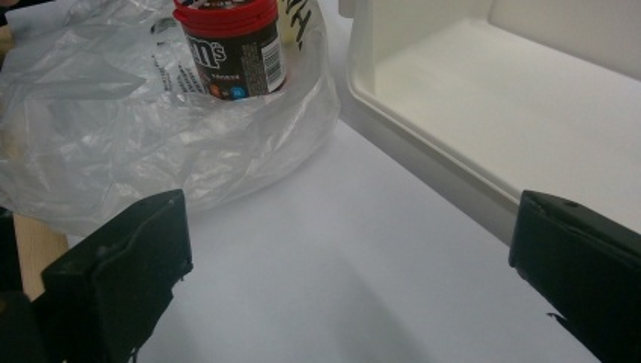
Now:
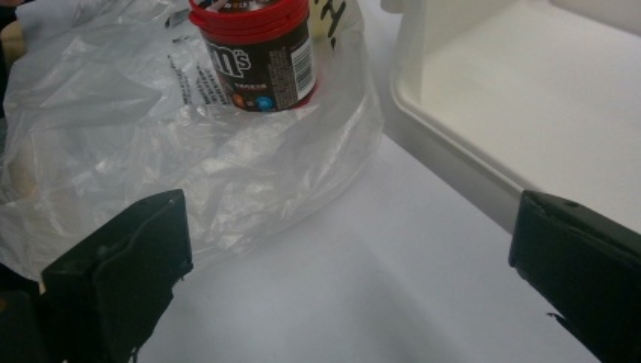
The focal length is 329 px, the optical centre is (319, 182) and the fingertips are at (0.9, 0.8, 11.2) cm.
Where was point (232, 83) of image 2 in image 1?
[209, 74]
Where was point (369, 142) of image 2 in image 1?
[326, 122]
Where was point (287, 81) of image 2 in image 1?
[258, 73]
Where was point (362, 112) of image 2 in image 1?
[317, 91]
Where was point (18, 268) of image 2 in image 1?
[11, 206]
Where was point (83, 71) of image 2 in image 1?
[74, 59]
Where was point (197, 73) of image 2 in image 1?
[178, 71]
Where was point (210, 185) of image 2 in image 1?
[186, 152]
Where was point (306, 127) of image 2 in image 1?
[272, 109]
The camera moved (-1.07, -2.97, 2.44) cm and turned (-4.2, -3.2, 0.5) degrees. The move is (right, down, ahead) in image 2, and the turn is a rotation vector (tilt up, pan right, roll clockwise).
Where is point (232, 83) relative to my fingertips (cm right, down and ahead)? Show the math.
Same point in image 1: (209, 74)
Lens distortion: small
Without the rotation = (209, 74) rotated by (4.2, 3.2, -0.5) degrees = (225, 50)
Disparity in y = 50 - 83 = -33 px
Pixels from centre = 50 - 182 = -132 px
Depth = (focal length * move down - pixels from centre * move ahead) / disparity = (329 * (-2.97) - (-132) * 2.44) / (-33) = (-977.13 - (-322.08)) / (-33) = -655.05 / (-33) = 19.8 cm
Right of the camera = (x - centre x) * depth / focal length = (232 - 319) * 19.8 / 329 = -5.2 cm
Down from the camera = (y - centre y) * depth / focal length = (83 - 182) * 19.8 / 329 = -6.0 cm
Offset = (right, down, depth) - fingertips = (-5.2, -6.0, 19.8) - (0.9, 0.8, 11.2) = (-6.1, -6.8, 8.6) cm
Is that point where the fingertips would close? no
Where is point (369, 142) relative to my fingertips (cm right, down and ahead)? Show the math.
Same point in image 1: (326, 122)
Lens distortion: small
Without the rotation = (326, 122) rotated by (4.2, 3.2, -0.5) degrees = (344, 96)
Disparity in y = 96 - 142 = -46 px
Pixels from centre = 96 - 182 = -86 px
Depth = (focal length * move down - pixels from centre * move ahead) / disparity = (329 * (-2.97) - (-86) * 2.44) / (-46) = (-977.13 - (-209.84)) / (-46) = -767.29 / (-46) = 16.7 cm
Right of the camera = (x - centre x) * depth / focal length = (369 - 319) * 16.7 / 329 = 2.5 cm
Down from the camera = (y - centre y) * depth / focal length = (142 - 182) * 16.7 / 329 = -2.0 cm
Offset = (right, down, depth) - fingertips = (2.5, -2.0, 16.7) - (0.9, 0.8, 11.2) = (1.6, -2.8, 5.5) cm
Is that point where the fingertips would close? no
